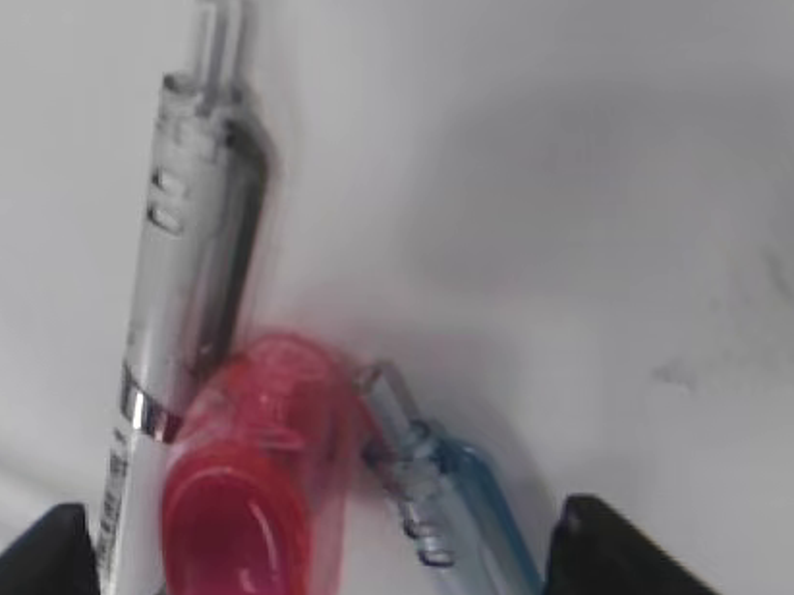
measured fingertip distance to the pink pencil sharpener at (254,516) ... 12 millimetres
